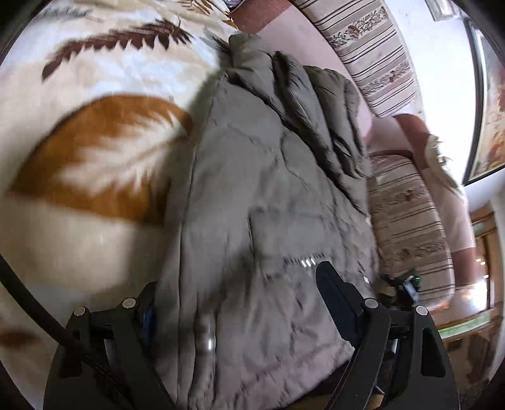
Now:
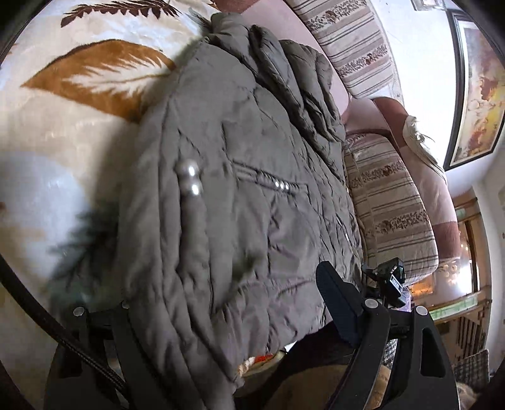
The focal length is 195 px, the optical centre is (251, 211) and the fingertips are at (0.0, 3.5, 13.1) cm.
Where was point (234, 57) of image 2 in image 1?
[258, 100]
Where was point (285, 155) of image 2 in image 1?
[312, 222]
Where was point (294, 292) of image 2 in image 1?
[310, 358]
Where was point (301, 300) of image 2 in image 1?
[315, 363]
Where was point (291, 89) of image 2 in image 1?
[320, 132]
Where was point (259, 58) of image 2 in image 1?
[286, 98]
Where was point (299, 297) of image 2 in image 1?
[314, 362]
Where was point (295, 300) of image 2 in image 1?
[310, 365]
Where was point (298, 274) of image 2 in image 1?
[316, 344]
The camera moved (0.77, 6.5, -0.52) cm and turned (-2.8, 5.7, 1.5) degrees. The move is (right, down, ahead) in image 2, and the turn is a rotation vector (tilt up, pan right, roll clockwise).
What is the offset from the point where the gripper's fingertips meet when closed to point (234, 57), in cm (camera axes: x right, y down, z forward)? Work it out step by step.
In image 1: (258, 100)
Lens distortion: too large to triangulate
Depth by eye ≈ 19.5 cm
Right of the camera ≈ -2.2 cm
Down from the camera ≈ -20.0 cm
From the fingertips = (right, down, depth) − fingertips = (-2.2, -20.0, 19.5) − (0.0, 3.5, 13.1) = (-2.2, -23.5, 6.4) cm
Would the fingertips close on that exact spot? no
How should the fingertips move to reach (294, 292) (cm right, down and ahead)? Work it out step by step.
In image 1: (310, 358)
Lens distortion: too large to triangulate
Depth by eye ≈ 15.7 cm
Right of the camera ≈ 3.8 cm
Down from the camera ≈ 7.1 cm
From the fingertips = (right, down, depth) − fingertips = (3.8, 7.1, 15.7) − (0.0, 3.5, 13.1) = (3.8, 3.6, 2.6) cm
Would the fingertips close on that exact spot? no
